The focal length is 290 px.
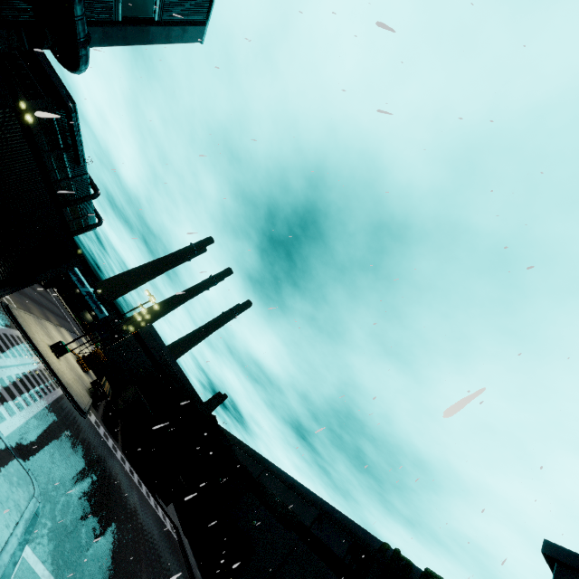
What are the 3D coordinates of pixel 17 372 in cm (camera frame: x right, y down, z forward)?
(-1548, 471, 1648)

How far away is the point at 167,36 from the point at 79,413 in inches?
1036

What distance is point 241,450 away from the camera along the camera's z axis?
41.1m

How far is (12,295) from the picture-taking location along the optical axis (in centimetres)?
2814

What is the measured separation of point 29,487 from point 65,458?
20.8 ft

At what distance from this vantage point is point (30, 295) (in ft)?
127

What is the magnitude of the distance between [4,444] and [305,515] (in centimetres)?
2427

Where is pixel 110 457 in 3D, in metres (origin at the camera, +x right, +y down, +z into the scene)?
(-14.69, 13.79, 23.80)

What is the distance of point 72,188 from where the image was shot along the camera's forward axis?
4950 cm

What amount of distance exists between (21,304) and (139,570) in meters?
27.6

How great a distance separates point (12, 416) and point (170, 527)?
23.1 metres

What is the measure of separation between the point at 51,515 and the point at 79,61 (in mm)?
17050

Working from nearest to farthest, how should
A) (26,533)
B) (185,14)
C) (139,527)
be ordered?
(26,533) < (185,14) < (139,527)

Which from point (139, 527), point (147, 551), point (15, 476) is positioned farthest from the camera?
point (139, 527)

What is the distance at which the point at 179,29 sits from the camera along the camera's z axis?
1338 centimetres

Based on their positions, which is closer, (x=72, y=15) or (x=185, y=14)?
(x=72, y=15)

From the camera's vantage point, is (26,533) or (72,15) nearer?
(26,533)

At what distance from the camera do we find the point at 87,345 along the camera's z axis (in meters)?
68.7

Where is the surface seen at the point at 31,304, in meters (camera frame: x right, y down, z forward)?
(-31.06, 1.80, 34.81)

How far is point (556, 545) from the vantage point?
49.8 ft

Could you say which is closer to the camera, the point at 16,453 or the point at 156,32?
the point at 16,453

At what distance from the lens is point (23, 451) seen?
11531mm

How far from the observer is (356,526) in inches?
869
